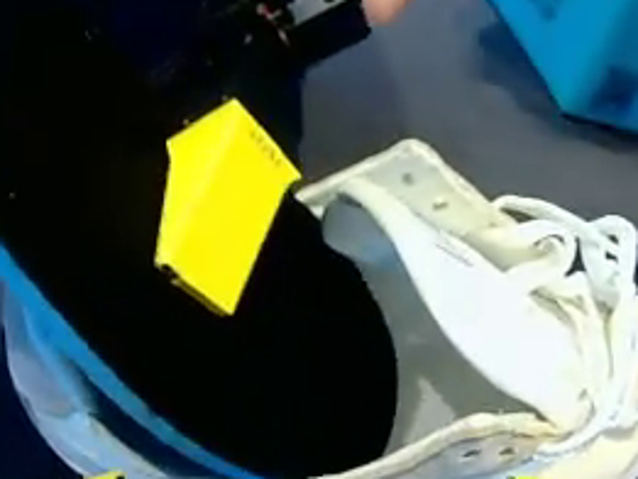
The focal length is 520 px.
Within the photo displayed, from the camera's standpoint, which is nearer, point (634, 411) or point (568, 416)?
point (568, 416)

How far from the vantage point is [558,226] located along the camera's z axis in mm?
167

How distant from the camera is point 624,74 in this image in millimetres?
354

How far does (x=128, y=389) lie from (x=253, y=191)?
5.3 cm

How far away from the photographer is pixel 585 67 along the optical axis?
36.4 cm

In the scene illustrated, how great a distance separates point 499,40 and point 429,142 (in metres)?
0.214

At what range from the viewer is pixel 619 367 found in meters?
0.149

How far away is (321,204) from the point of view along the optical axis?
0.157m

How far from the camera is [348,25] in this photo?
15.7 cm

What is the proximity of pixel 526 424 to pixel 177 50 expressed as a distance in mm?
153

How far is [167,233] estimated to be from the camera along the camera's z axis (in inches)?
3.77

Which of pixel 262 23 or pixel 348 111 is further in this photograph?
pixel 348 111

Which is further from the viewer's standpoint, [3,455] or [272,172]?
[3,455]

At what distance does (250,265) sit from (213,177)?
0.021m

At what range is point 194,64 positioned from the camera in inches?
5.97

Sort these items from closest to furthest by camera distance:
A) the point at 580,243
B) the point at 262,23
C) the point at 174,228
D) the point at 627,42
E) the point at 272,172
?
the point at 174,228 < the point at 272,172 < the point at 262,23 < the point at 580,243 < the point at 627,42

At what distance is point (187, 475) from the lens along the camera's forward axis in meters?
0.113

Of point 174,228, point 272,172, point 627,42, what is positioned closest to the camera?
point 174,228

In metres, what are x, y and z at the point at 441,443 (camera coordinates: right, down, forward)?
(0.029, 0.047, 0.111)

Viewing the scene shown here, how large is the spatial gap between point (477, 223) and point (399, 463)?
77 millimetres

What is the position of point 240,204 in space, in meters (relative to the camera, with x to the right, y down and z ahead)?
(-0.016, -0.008, 0.108)

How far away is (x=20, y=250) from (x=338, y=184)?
103mm

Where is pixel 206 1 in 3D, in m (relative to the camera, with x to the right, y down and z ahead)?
(-0.037, -0.080, 0.155)
